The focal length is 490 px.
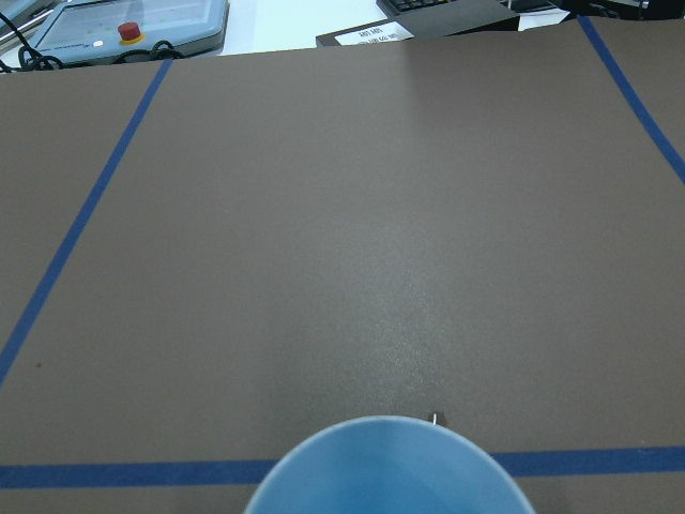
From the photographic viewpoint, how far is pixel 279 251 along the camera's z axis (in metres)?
0.297

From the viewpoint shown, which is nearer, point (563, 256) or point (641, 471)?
point (641, 471)

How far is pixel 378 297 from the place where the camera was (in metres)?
0.267

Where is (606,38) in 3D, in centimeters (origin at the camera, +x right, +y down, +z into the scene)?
(23.4, -19.3, 43.6)

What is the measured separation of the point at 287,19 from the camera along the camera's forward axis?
0.782 m

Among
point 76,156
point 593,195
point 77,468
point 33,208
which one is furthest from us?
point 76,156

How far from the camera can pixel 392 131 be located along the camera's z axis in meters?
0.371

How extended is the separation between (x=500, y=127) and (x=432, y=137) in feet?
0.164

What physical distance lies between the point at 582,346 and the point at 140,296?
236 mm

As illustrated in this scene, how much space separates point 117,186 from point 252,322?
0.556 ft

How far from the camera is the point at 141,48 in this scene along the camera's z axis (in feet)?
2.215

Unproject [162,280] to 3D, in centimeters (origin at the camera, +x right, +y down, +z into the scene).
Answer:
(-10.6, 1.5, 29.0)

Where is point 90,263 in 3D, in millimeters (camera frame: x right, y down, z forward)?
(-155, 5, 304)

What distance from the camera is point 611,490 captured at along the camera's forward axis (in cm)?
19.3

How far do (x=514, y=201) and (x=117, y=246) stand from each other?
0.823ft

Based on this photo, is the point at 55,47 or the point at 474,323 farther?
the point at 55,47

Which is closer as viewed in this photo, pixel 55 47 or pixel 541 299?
pixel 541 299

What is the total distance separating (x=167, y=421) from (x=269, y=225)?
5.20 inches

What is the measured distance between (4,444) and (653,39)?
1.802ft

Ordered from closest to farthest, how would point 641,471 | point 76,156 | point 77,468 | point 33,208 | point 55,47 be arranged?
point 641,471, point 77,468, point 33,208, point 76,156, point 55,47

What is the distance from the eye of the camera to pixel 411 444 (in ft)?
0.462

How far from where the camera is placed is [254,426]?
224mm

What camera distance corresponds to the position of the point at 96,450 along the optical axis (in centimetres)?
22.3
